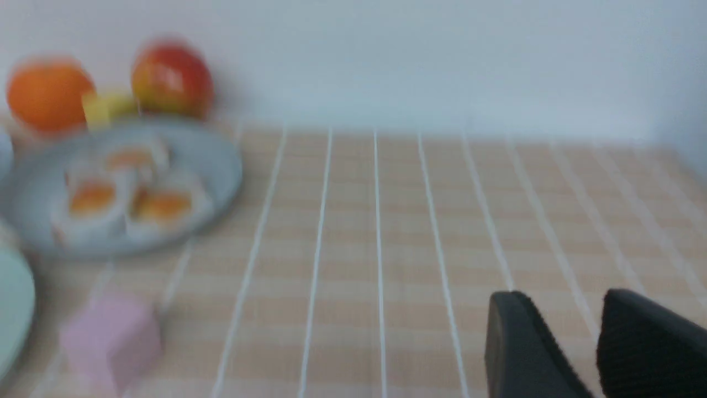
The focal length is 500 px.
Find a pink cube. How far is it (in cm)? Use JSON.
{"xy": [109, 336], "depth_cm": 27.4}
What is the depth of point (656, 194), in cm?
49.4
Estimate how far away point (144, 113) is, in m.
0.499
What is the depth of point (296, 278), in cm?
36.9
